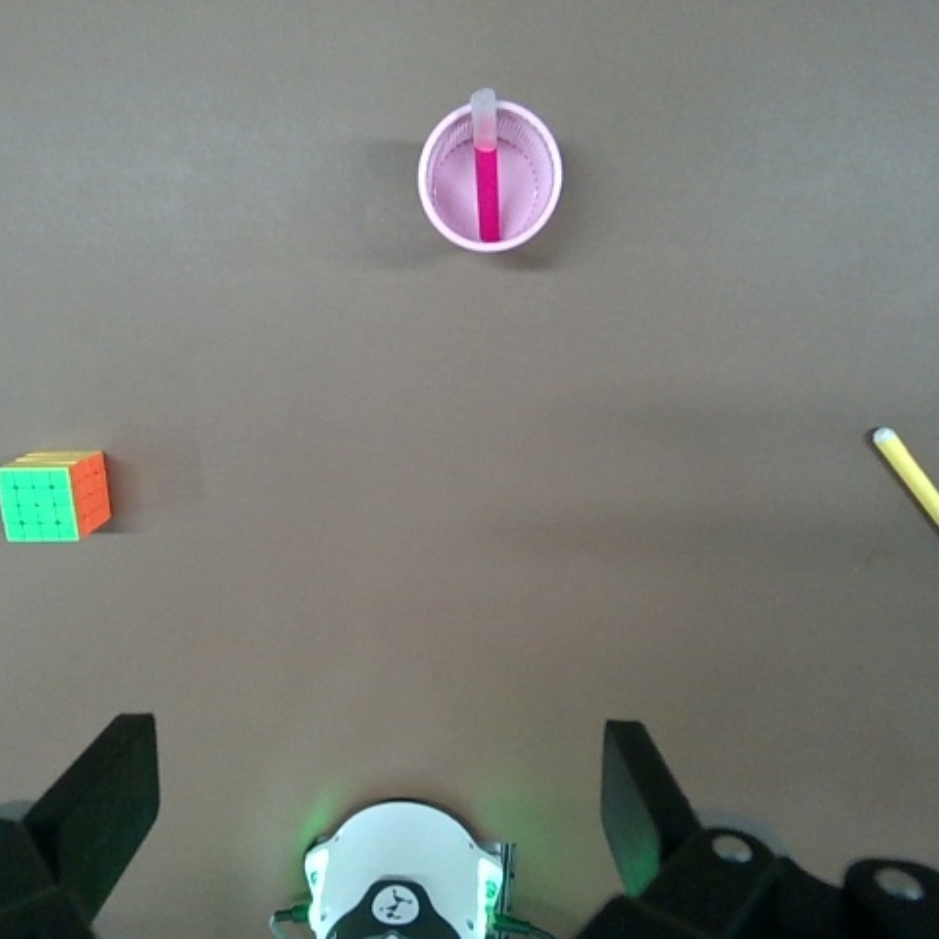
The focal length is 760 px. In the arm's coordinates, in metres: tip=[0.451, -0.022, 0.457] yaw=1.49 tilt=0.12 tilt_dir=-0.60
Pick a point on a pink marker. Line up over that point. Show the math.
Pink marker: at (486, 98)
Going straight down, the gripper lands at: (449, 445)
Error right in the picture ≈ 0.030 m
Error up in the picture ≈ 0.227 m
Picture right, in the arm's axes = (cos(yaw), sin(yaw)) = (cos(1.49), sin(1.49)) = (0.081, 0.997)
Picture up, in the arm's axes = (-sin(yaw), cos(yaw)) = (-0.997, 0.081)
Move = error right × picture right + error up × picture up = 0.030 × (0.081, 0.997) + 0.227 × (-0.997, 0.081) = (-0.224, 0.048) m
New position = tip + move = (0.451, -0.022) + (-0.224, 0.048) = (0.227, 0.026) m
Length of the move = √((-0.224)² + 0.048²) = 0.229 m
Lined up already (within 0.02 m)? 0.229 ≥ 0.02, so no
